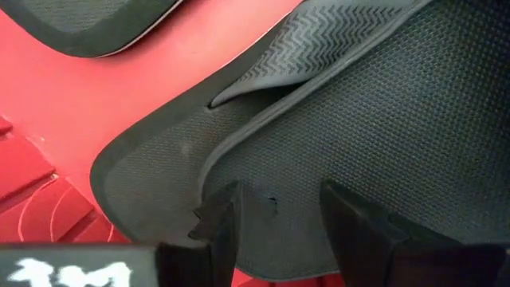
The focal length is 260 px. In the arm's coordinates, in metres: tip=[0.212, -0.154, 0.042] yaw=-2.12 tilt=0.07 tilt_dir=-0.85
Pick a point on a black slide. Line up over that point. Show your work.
Black slide: at (89, 28)
Where the gripper would land: (279, 180)
Gap right in the image ~ -0.085 m
Gap up in the image ~ 0.065 m
Image right, in the arm's axes = (cos(yaw), sin(yaw)) = (cos(-2.12), sin(-2.12)) = (-0.522, -0.853)
Image up, in the arm's axes = (-sin(yaw), cos(yaw)) = (0.853, -0.522)
Move = gap right * image right + gap up * image up = -0.085 * (-0.522, -0.853) + 0.065 * (0.853, -0.522) = (0.100, 0.039) m
New position = tip + move = (0.212, -0.154) + (0.100, 0.039) = (0.312, -0.115) m
Distance to move = sqrt(0.100**2 + 0.039**2) = 0.107 m
Lined up before the move (within 0.02 m)? 0.107 >= 0.02, so no
